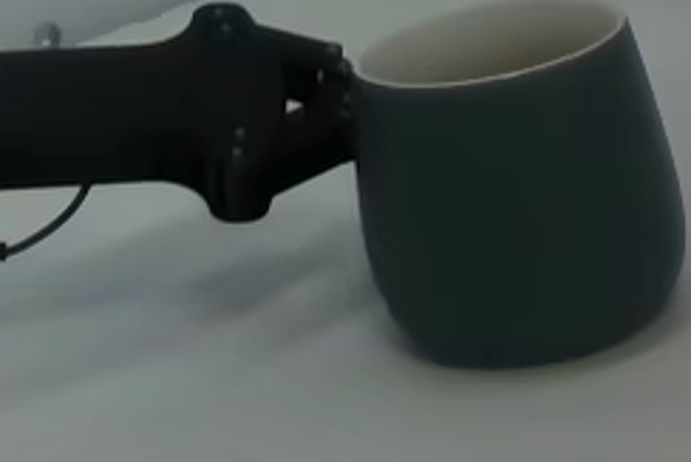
How much jaw opening does the cup require (centimeters)?
9
So how far away from us is the cup in this picture (centimeters)?
48
